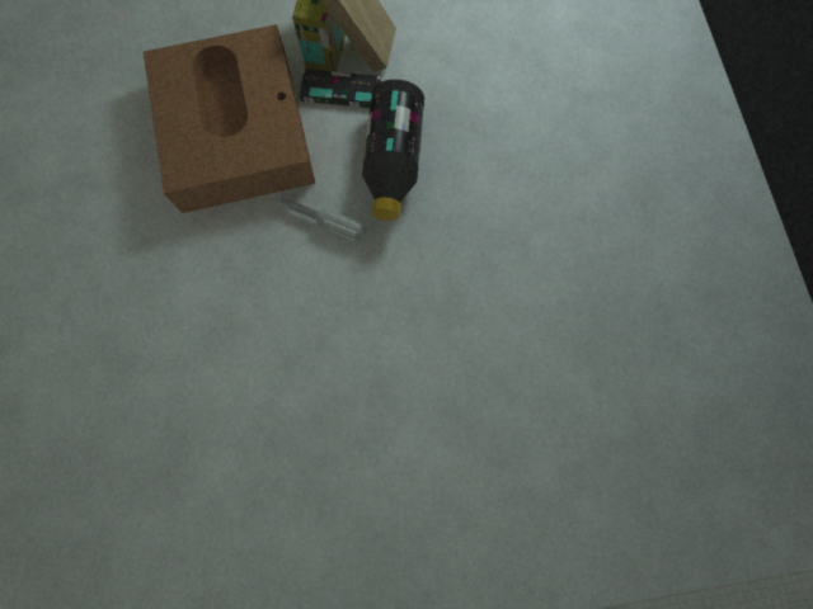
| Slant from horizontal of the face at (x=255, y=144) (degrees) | 0 |
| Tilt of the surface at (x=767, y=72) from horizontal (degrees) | 90 |
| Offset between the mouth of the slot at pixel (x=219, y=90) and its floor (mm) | 31 |
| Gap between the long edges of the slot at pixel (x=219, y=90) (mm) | 50 |
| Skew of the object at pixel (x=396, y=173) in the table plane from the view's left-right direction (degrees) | 85 |
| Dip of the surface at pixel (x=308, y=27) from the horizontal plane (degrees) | 90 |
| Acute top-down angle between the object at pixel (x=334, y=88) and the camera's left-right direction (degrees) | 6 |
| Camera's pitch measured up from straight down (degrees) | 15 |
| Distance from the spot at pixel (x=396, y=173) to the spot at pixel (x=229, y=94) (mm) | 236 |
